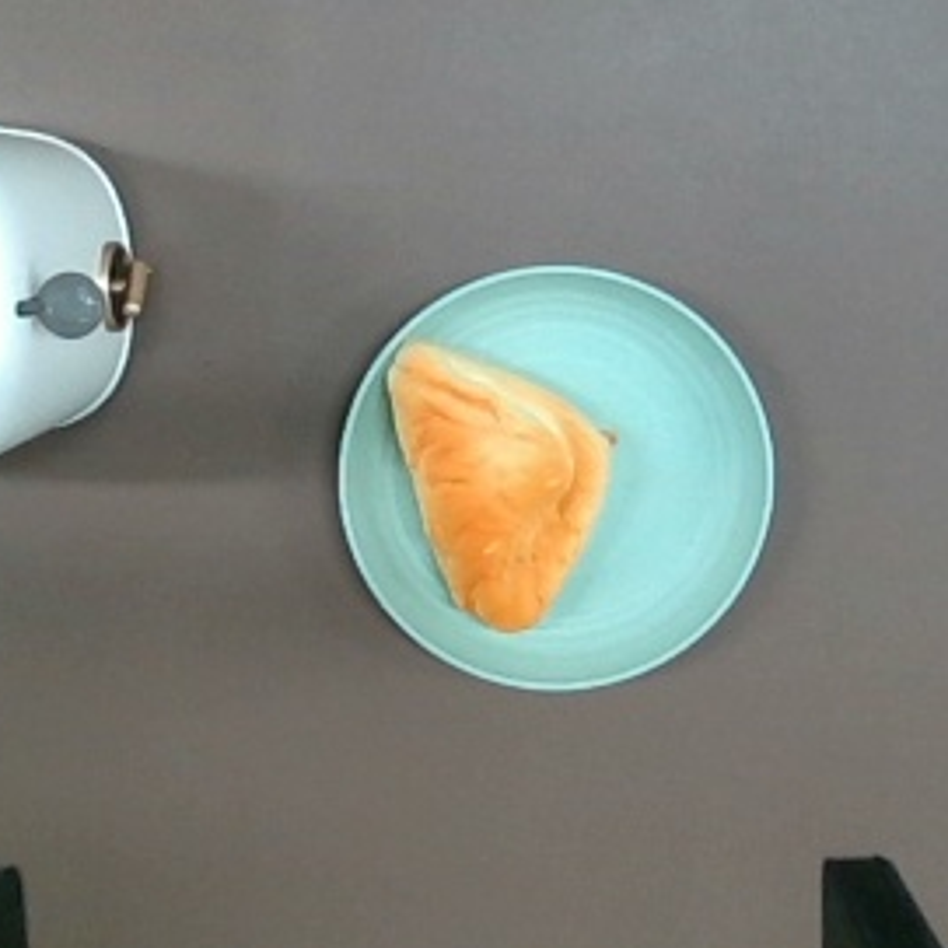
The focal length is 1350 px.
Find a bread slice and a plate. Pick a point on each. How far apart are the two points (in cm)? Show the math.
Bread slice: pixel (512, 470), depth ~ 59.1 cm
Plate: pixel (596, 334), depth ~ 62.2 cm
Gap in the image plane ~ 7.2 cm
Depth gap = 62.2 - 59.1 = 3.1 cm
Distance = sqrt(gap in the image plane**2 + depth gap**2) = sqrt(7.2**2 + 3.1**2) = 7.8 cm
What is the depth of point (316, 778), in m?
0.661
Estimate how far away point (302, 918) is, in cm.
67.2
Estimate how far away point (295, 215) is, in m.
0.621
